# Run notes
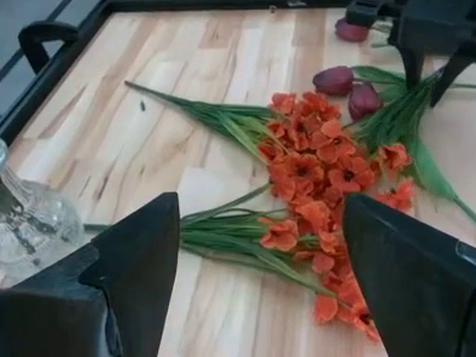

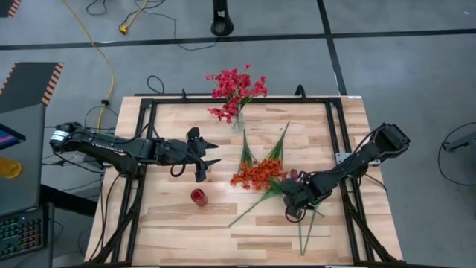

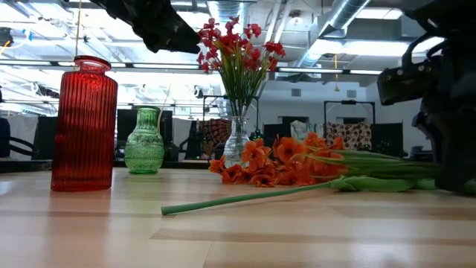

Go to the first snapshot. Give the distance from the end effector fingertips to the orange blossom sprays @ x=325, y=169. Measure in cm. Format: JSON {"estimate_cm": 23.8}
